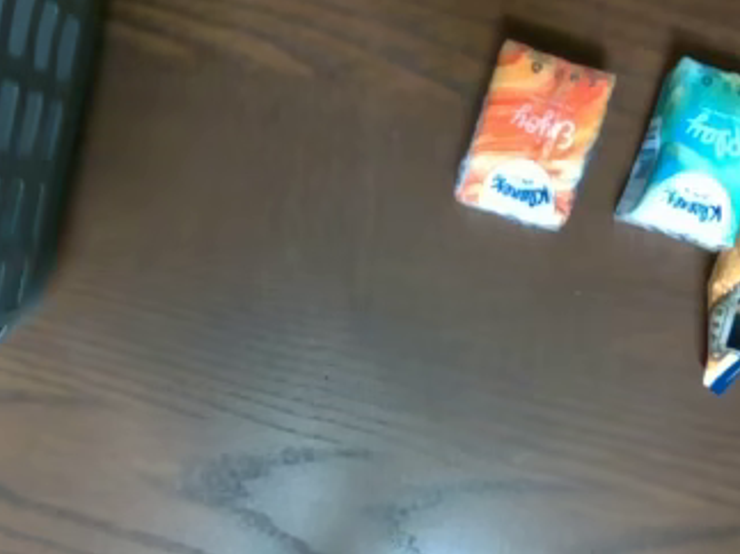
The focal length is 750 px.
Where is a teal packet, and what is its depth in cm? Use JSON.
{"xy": [720, 113], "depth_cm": 32.5}
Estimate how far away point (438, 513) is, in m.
0.390
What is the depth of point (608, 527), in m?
0.386
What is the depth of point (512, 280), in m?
0.372
